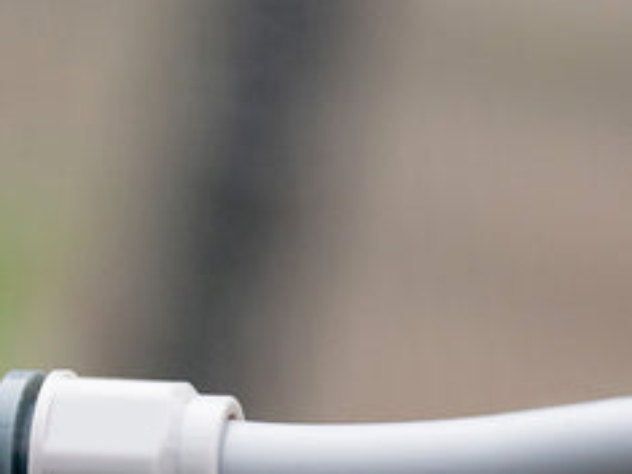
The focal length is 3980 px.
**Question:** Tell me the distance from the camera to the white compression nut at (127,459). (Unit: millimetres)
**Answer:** 383

